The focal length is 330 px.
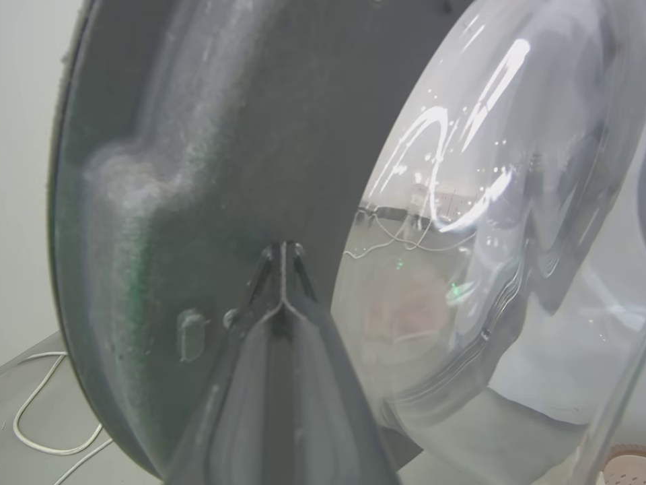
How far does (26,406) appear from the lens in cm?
64.4

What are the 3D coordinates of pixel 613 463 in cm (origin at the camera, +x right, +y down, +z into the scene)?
(37.3, 28.3, 43.9)

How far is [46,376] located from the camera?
0.715 m

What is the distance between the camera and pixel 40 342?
753 millimetres

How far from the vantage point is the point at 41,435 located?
589 mm

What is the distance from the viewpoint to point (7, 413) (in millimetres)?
624

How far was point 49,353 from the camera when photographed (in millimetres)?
767

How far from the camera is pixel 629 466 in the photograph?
17.28 inches

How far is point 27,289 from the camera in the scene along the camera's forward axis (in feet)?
2.253
